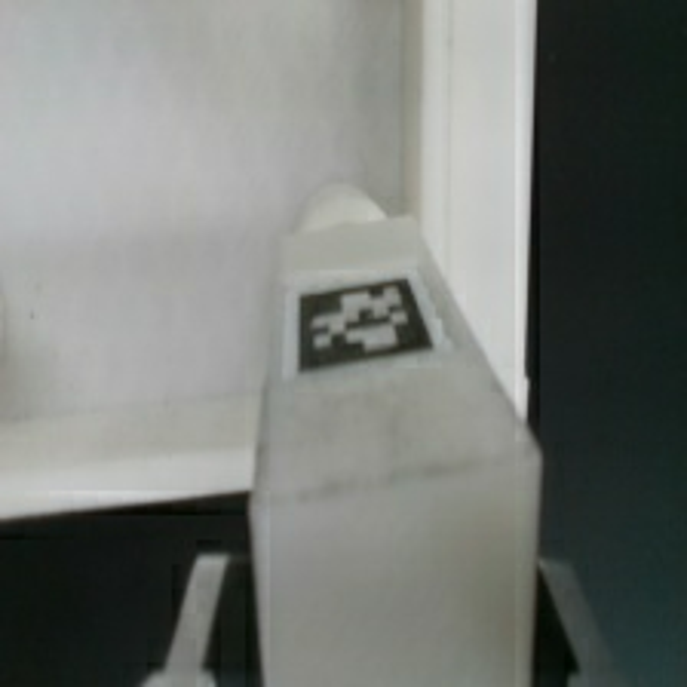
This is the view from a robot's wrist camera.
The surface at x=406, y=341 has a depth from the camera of 67 mm.
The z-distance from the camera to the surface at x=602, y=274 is 152 mm.
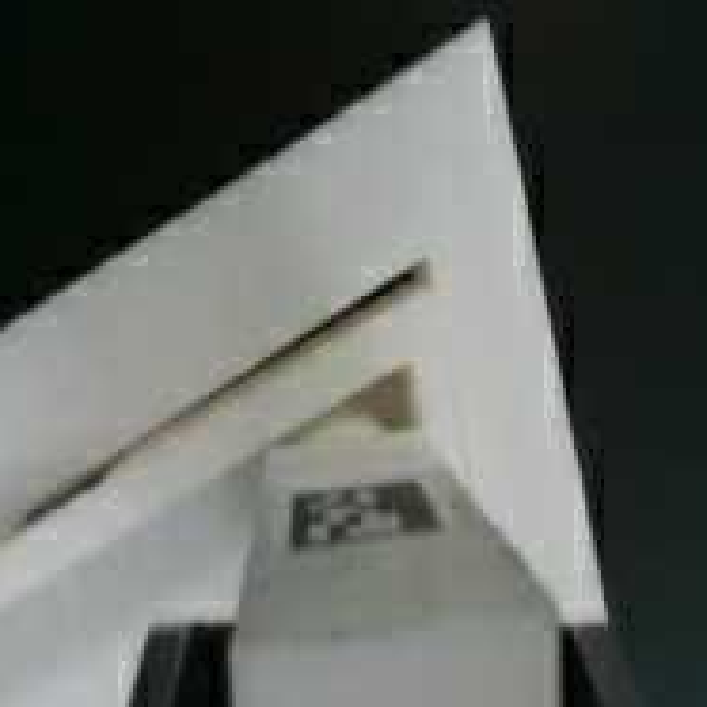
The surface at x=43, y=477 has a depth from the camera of 116 mm.
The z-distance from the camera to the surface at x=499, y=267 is 117 mm.
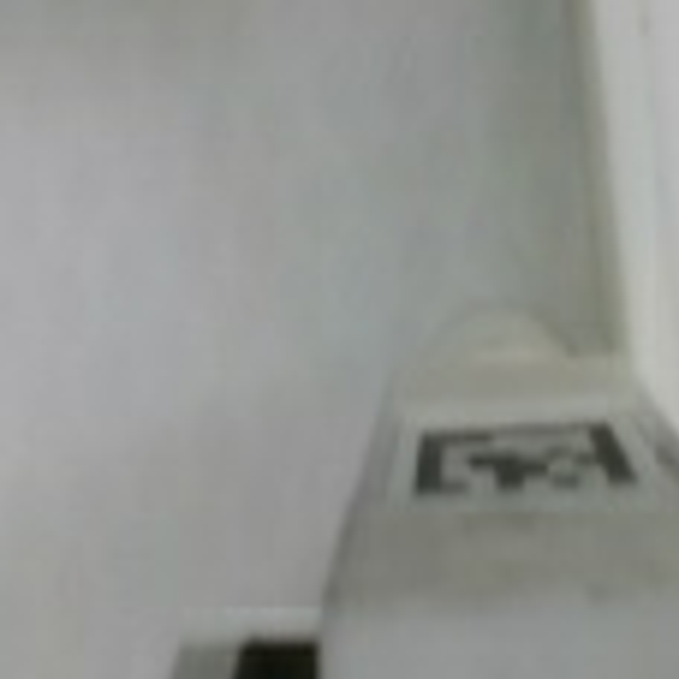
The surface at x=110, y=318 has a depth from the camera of 169 mm.
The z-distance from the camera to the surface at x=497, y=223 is 153 mm.
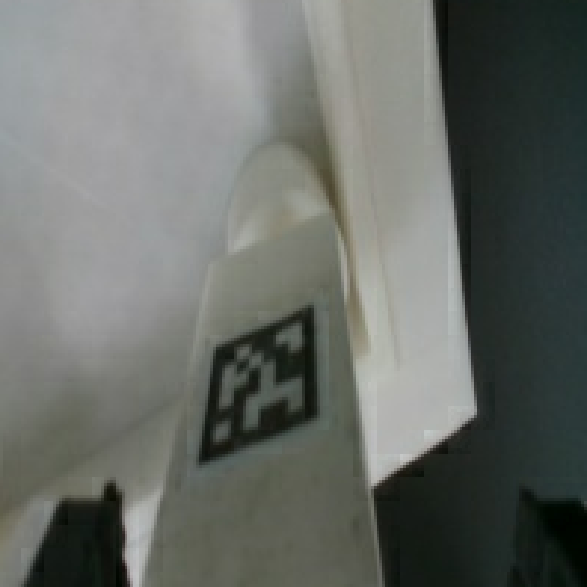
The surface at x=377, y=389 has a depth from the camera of 137 mm.
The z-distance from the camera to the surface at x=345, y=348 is 81 mm.
